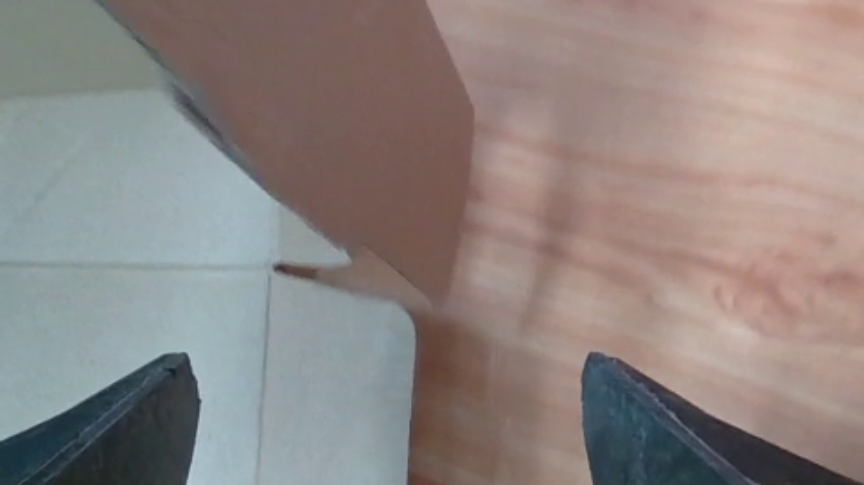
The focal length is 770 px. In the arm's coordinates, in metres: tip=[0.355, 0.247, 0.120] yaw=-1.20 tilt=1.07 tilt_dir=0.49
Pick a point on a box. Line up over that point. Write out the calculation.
Box: pixel (6, 232)
Going straight down, the gripper lands at: (442, 398)
Offset right in the picture ~ -0.167 m
Offset up in the picture ~ 0.064 m
Picture right, in the arm's axes = (cos(yaw), sin(yaw)) = (cos(-1.20), sin(-1.20)) = (0.362, -0.932)
Picture up, in the arm's axes = (-sin(yaw), cos(yaw)) = (0.932, 0.362)
Move = offset right * picture right + offset up * picture up = -0.167 * (0.362, -0.932) + 0.064 * (0.932, 0.362) = (-0.001, 0.179) m
Target = tip + move = (0.355, 0.247) + (-0.001, 0.179) = (0.354, 0.426) m
Distance to move = sqrt((-0.001)**2 + 0.179**2) = 0.179 m
Lined up before moving (within 0.02 m)? 0.179 >= 0.02, so no
